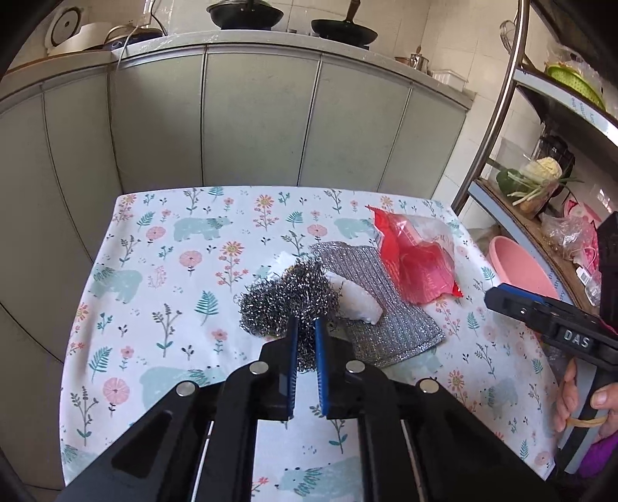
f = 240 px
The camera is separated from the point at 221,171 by 84.2 cm.
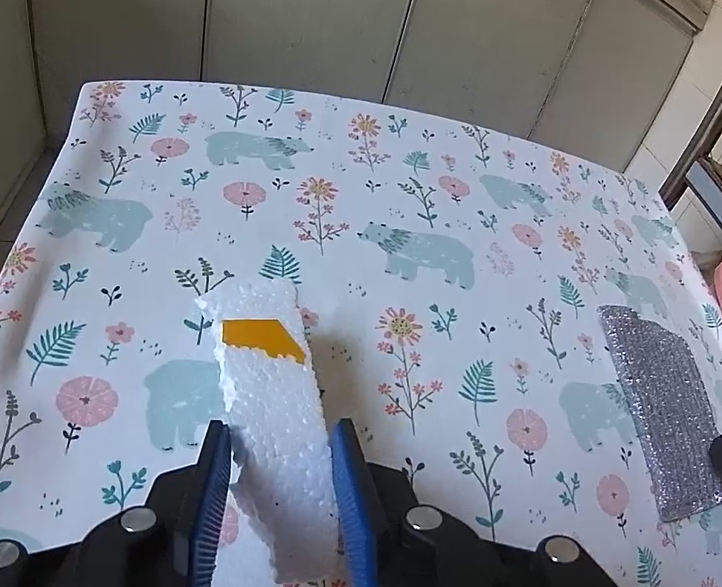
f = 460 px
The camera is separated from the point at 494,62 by 90.0 cm.
